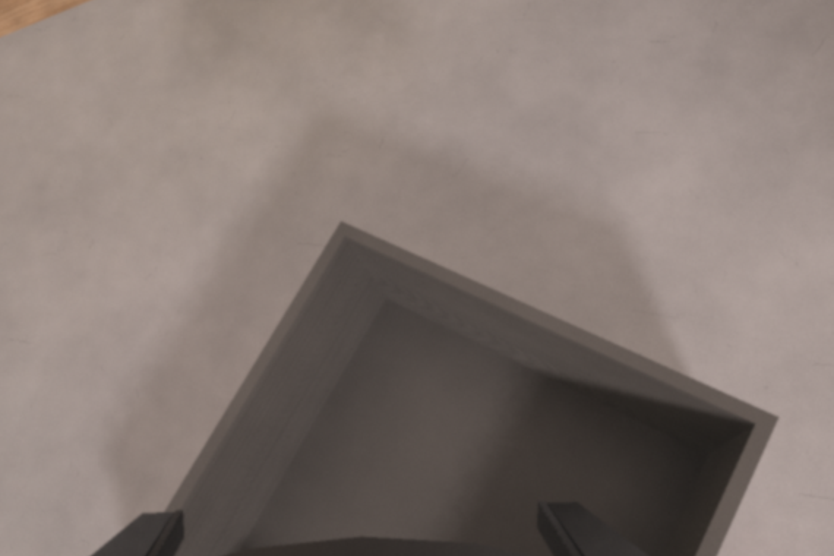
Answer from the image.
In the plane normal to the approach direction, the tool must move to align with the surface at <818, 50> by 8 inches right and 5 inches up.
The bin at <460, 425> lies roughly 6 inches from the fingertips.
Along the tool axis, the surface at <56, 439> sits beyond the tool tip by 7 inches.
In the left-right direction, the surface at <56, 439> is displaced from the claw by 5 inches left.
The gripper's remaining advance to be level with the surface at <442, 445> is 5 inches.
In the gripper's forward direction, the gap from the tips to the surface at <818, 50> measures 7 inches.
